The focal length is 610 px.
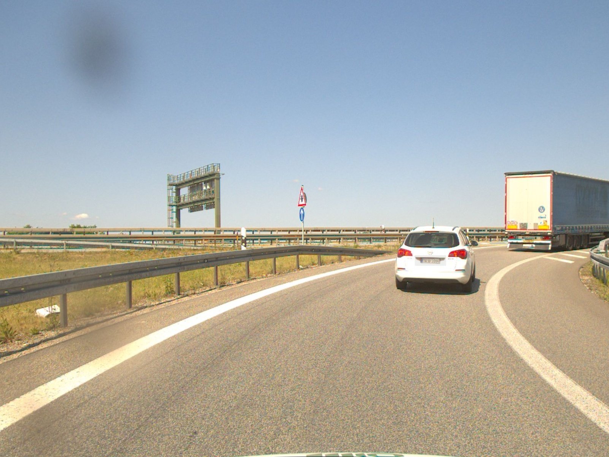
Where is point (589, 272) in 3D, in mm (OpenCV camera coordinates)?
(9257, 1369, 19755)

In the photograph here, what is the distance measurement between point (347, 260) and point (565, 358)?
618 inches

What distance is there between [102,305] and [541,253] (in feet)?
76.3

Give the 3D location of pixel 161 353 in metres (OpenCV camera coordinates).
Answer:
(-1.57, 1.31, 6.81)

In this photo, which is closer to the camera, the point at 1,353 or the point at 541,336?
the point at 1,353

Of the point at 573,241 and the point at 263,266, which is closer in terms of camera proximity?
the point at 263,266

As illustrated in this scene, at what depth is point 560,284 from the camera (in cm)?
1586

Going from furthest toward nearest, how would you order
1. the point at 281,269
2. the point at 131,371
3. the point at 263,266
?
the point at 263,266 → the point at 281,269 → the point at 131,371

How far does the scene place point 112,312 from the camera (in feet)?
32.4

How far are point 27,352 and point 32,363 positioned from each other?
492mm

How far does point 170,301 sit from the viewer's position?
11089mm

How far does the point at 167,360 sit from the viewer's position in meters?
6.55

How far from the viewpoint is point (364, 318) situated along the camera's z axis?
9834 mm

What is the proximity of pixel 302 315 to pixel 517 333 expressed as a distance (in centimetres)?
331

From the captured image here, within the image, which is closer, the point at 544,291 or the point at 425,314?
the point at 425,314

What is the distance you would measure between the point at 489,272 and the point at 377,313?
966 centimetres

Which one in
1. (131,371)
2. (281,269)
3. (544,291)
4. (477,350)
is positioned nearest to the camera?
(131,371)

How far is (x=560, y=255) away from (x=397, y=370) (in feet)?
76.4

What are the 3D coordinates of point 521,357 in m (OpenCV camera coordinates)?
(2.55, 1.44, 7.17)

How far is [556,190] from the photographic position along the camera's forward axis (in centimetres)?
3157

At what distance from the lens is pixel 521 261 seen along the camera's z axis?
943 inches

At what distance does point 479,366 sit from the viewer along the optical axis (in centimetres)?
670

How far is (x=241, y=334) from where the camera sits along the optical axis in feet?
26.5
